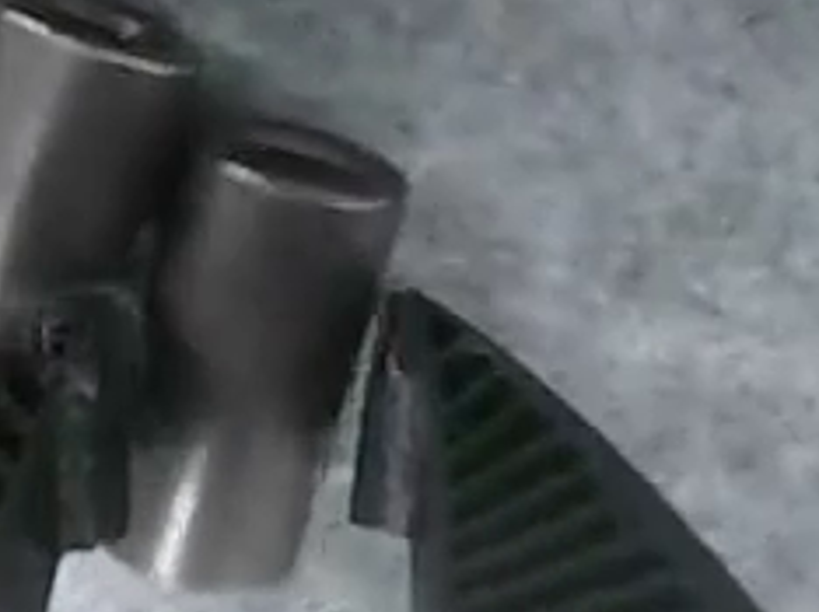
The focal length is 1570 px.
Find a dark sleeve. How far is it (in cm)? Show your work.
Pixel: (264, 306)
Edge pixels: (186, 584), (313, 129)
Size in the image = sqrt((313 - 186)^2 + (584 - 129)^2) = 472 px
Real size: about 3.6 cm
Depth = focal length * real size / size in the image = 1570 * 3.6 / 472 = 12.0 cm
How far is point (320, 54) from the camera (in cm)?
12.8
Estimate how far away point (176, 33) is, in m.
0.125
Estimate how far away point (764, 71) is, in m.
0.128
